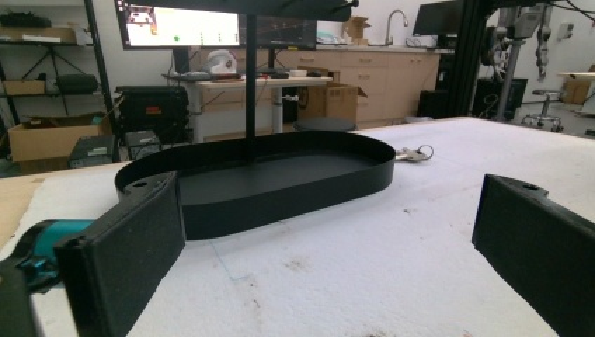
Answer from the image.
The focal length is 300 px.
Along the camera's viewing axis, the spot at (392, 66) is 318.5 centimetres out.
Along the camera's viewing axis, the spot at (89, 47) is 246.6 centimetres out.
Along the camera's viewing axis, the spot at (330, 157) is 40.8 centimetres out.
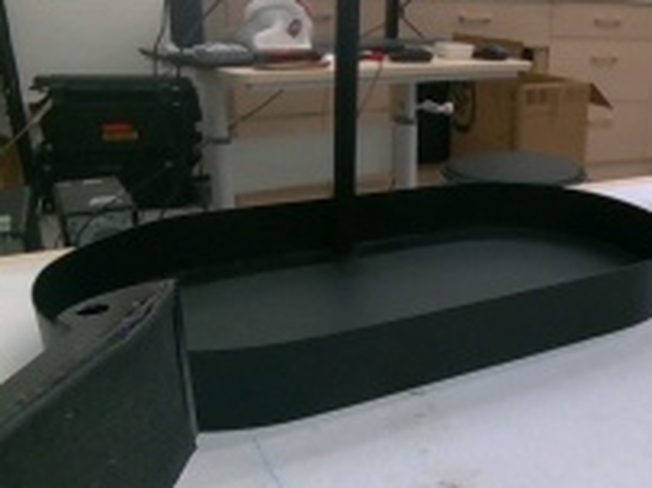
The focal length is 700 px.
Along the camera's viewing axis, the spot at (608, 78) is 295.2 centimetres out.
Along the camera's viewing axis, the spot at (75, 59) is 286.8 centimetres out.
Along the camera's viewing axis, the spot at (75, 274) is 31.9 centimetres out.
